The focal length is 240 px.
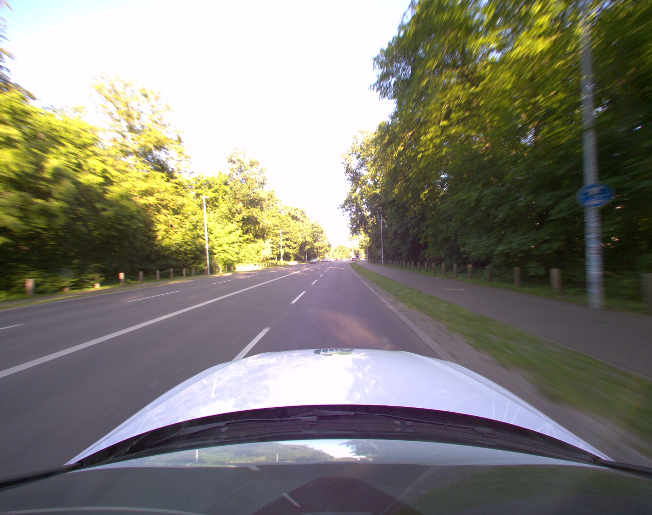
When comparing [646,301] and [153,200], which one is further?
[153,200]

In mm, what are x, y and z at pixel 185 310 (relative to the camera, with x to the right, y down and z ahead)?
(-4396, 1627, 7370)

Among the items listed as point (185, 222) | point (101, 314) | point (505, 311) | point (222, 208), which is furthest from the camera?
point (222, 208)

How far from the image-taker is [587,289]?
768cm

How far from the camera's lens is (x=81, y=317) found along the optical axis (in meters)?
6.49

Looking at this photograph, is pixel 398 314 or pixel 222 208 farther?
pixel 222 208

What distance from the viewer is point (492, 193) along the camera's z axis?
9.85 m

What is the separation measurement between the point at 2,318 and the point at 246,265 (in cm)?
3305

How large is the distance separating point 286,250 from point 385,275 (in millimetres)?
44414

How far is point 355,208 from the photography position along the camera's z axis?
227 feet

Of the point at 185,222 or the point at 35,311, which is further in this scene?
the point at 185,222

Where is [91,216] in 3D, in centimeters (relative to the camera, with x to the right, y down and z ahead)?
(-1232, -200, 1256)

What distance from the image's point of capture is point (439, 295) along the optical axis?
368 inches

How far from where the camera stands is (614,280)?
6.97m

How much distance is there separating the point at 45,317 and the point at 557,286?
1617 cm

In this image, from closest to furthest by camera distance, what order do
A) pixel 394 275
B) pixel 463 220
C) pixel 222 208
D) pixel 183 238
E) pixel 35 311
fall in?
pixel 35 311
pixel 463 220
pixel 394 275
pixel 183 238
pixel 222 208

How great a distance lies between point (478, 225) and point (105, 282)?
2503 cm

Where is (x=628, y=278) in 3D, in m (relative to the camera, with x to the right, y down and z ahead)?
(8.04, 0.59, 6.58)

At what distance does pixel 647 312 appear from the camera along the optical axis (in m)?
5.43

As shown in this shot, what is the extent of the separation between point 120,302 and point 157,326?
504 cm

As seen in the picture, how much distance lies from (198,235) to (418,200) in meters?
23.2

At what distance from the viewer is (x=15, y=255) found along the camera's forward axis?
11.2m

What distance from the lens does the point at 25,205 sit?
9.57 m
